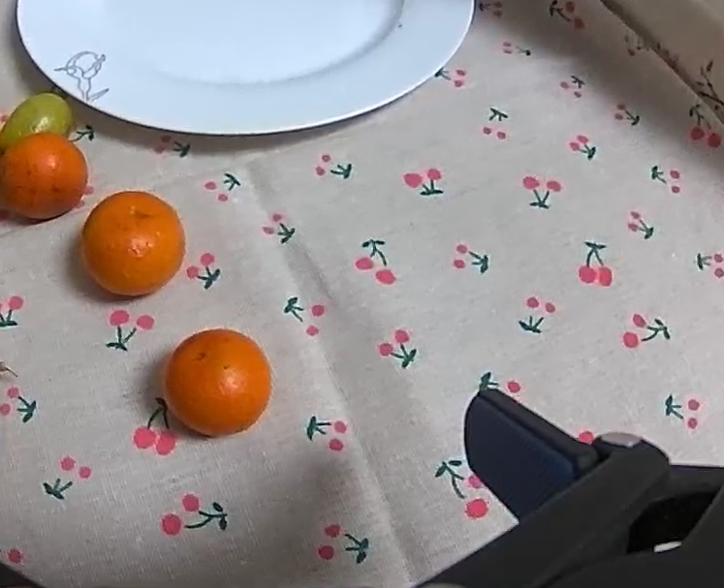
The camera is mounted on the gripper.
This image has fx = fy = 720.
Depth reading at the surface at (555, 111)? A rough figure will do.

28 centimetres

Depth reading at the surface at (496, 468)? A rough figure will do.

13 centimetres

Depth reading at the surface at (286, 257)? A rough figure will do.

24 centimetres

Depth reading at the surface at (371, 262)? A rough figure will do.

24 centimetres

